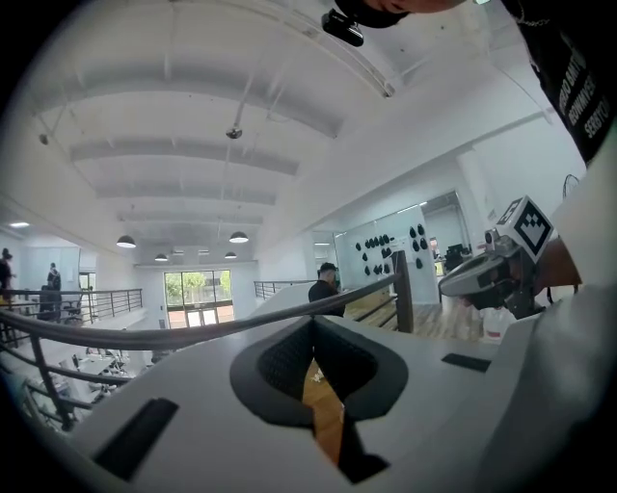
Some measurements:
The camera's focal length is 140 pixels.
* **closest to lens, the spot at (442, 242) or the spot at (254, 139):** The spot at (254, 139)
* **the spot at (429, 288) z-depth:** 9 feet
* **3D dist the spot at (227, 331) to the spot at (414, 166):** 7 feet
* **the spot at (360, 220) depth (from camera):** 13 feet
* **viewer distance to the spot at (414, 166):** 5 feet
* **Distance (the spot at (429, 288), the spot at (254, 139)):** 16 feet
